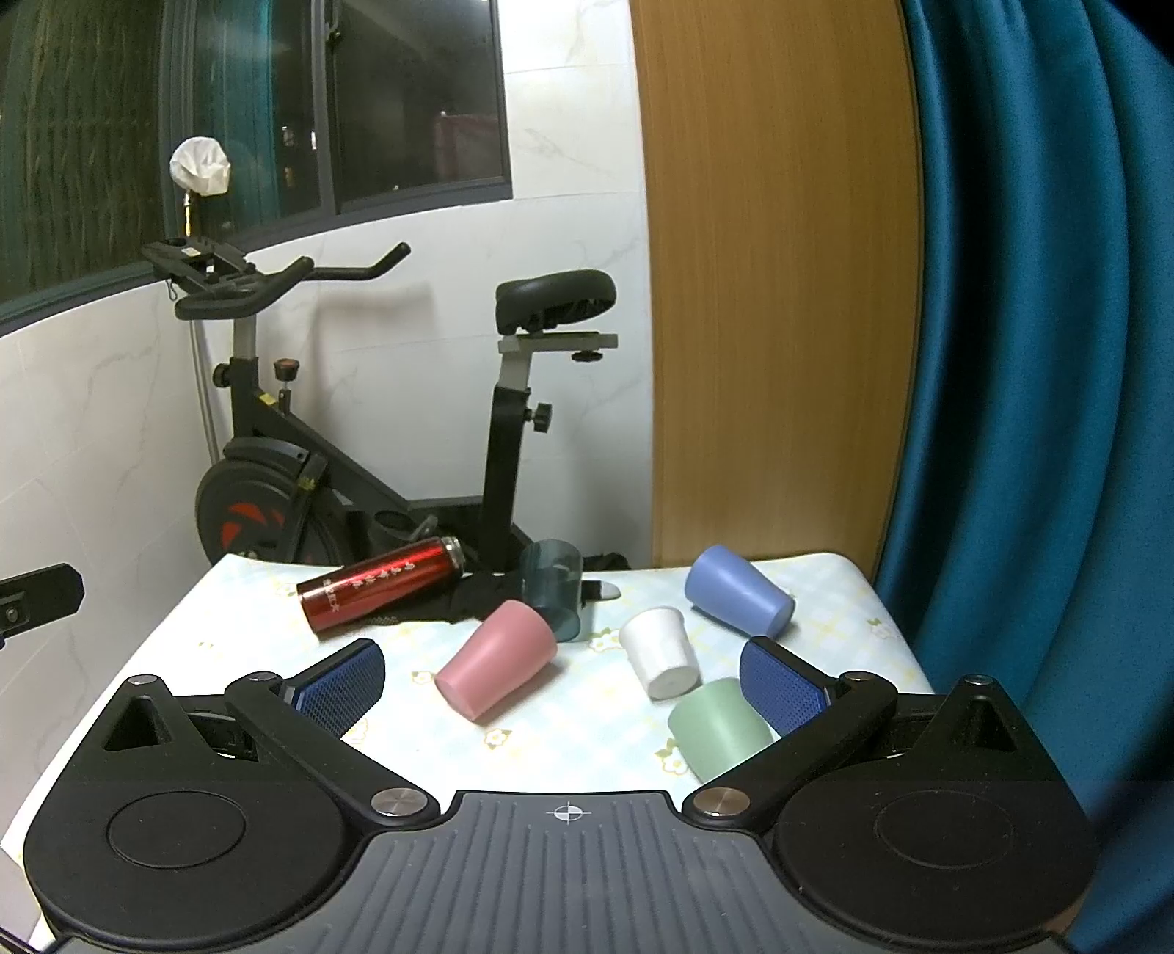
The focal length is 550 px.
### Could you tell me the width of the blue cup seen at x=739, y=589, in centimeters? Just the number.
6.0

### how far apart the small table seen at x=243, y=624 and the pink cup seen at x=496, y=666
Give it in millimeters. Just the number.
281

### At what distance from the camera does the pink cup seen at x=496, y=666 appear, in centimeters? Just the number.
39.2

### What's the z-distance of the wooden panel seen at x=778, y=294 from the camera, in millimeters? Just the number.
472

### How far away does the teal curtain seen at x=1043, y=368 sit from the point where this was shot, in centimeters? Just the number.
33.7

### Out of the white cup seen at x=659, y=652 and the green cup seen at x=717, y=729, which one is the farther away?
white cup

